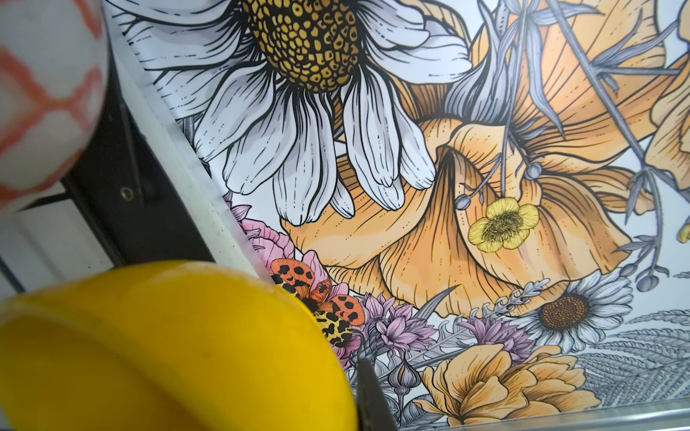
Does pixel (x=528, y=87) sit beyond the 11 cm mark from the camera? yes
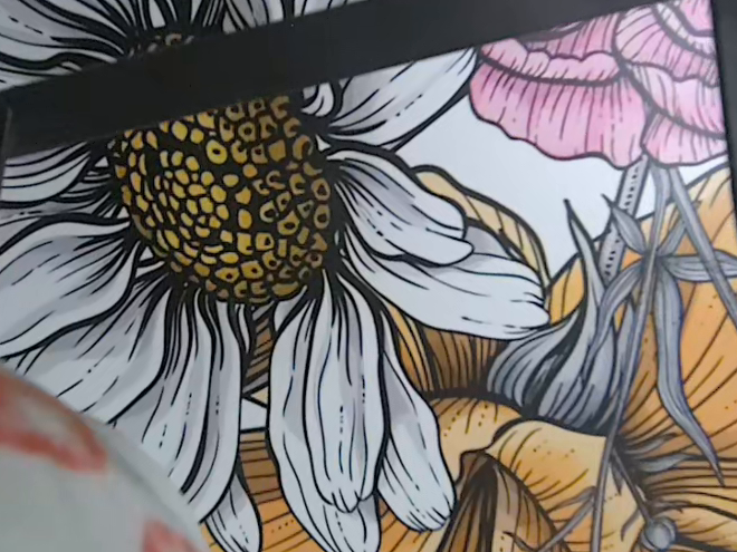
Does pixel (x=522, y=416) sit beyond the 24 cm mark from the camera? yes
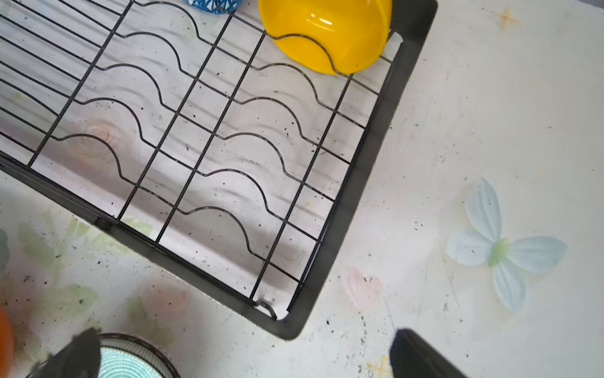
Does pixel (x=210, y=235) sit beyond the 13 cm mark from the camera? yes
